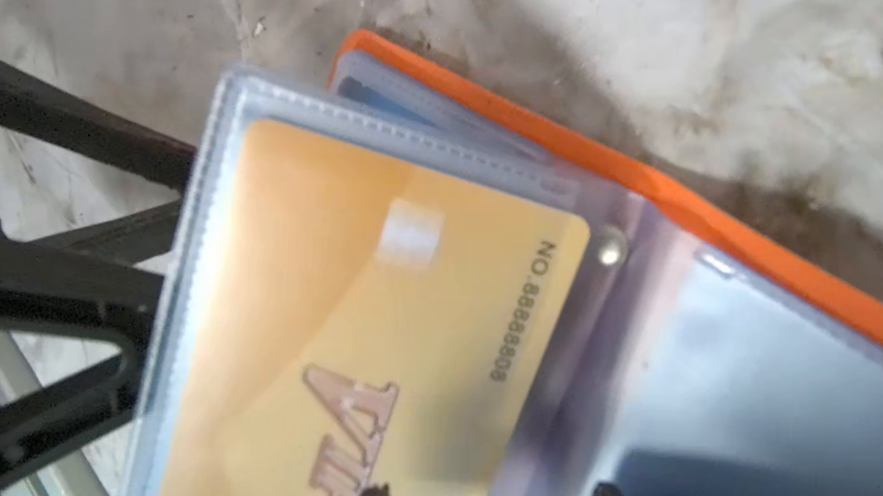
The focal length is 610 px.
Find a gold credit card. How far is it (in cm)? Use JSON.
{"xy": [389, 276], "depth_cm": 8.9}
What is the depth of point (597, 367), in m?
0.097
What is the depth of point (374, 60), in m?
0.127
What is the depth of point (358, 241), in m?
0.087
